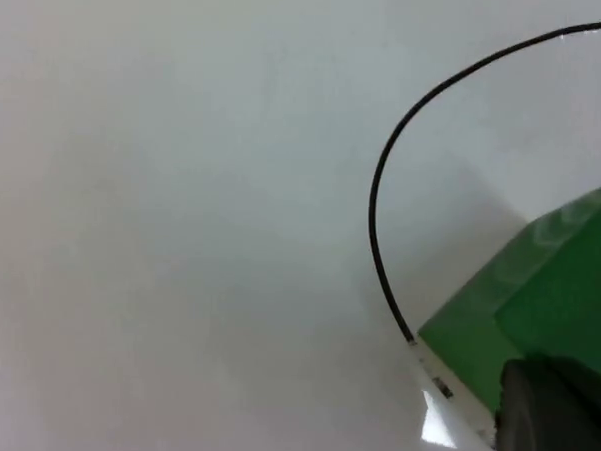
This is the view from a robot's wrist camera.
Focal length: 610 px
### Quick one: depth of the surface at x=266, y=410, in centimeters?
around 16.3 centimeters

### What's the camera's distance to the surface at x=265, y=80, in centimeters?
around 18.7 centimeters

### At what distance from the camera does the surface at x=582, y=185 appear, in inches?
around 7.4 inches

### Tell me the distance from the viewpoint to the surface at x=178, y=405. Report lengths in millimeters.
around 161 millimeters

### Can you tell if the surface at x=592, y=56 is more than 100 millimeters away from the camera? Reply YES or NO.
YES

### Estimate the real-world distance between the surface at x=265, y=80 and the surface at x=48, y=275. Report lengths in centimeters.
around 8.3 centimeters

